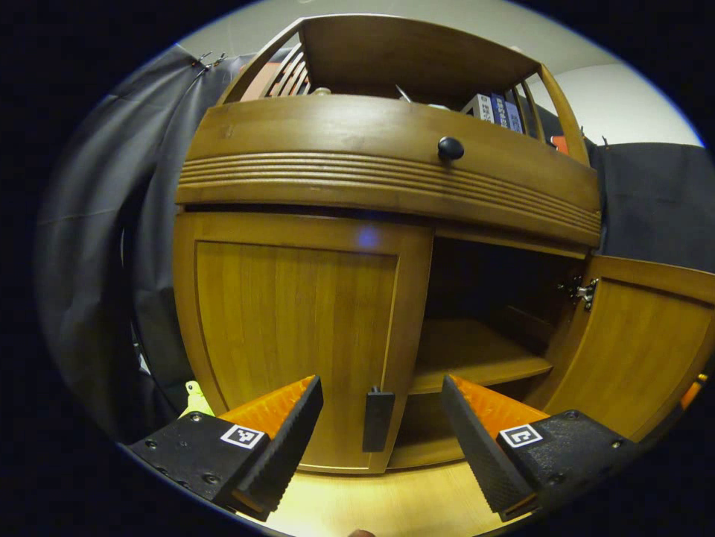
i need the depth for the shoe cabinet at (x=383, y=179)
Measure in inches. No need to be exact. Answer in JSON.
=> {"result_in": 7}
How far is the dark handle at (x=377, y=418) from the shoe cabinet at (x=383, y=179)? Measure in inches. No need to be exact. Answer in JSON.
=> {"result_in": 12}
What's nearer the camera in this picture, the spot at pixel (x=496, y=410) or the dark handle at (x=377, y=418)? Answer in JSON.
=> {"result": "spot at pixel (x=496, y=410)"}
Looking at this photo, what's the depth of the spot at pixel (x=567, y=247)? Measure in inches. No need to be exact. Answer in JSON.
=> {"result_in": 8}
Let me know the depth of the spot at pixel (x=276, y=166). Measure in inches. No need to be exact. Answer in JSON.
=> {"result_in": 7}
For the log: distance between the spot at pixel (x=382, y=237) and the spot at pixel (x=377, y=312)? Measure in inches. No need to be exact. Answer in JSON.
=> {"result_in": 3}
Estimate depth: the spot at pixel (x=571, y=189). Measure in inches. No need to be exact. Answer in JSON.
=> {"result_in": 7}
How far away does the spot at pixel (x=532, y=221) sit from the point where this was shot? Measure in inches. No need to be exact. Answer in JSON.
=> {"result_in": 7}
